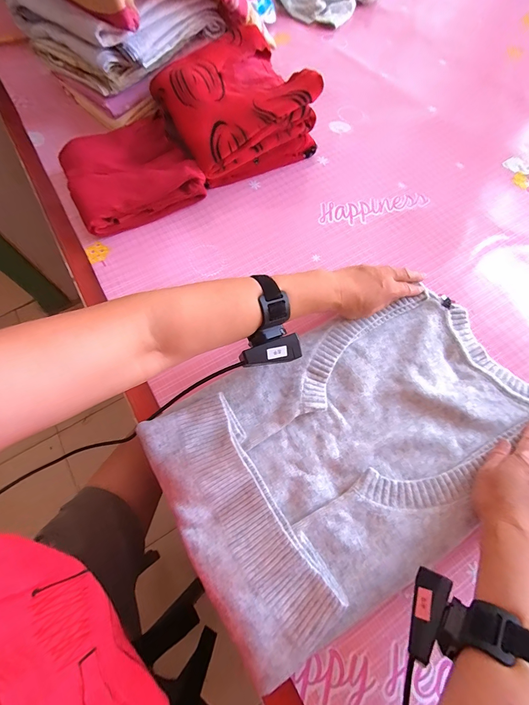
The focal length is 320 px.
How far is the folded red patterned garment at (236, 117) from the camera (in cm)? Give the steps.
Edges: (184, 145), (317, 72)
Actual size ~ 27.6 cm
Apparent size = sqrt((317 - 184)**2 + (145 - 72)**2) = 152 px
Depth = focal length * actual size / apparent size = 320 * 27.6 / 152 = 58.1 cm
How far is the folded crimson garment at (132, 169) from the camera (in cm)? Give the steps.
Edges: (71, 199), (192, 160)
Actual size ~ 22.2 cm
Apparent size = sqrt((192 - 71)**2 + (199 - 160)**2) = 127 px
Depth = focal length * actual size / apparent size = 320 * 22.2 / 127 = 55.9 cm
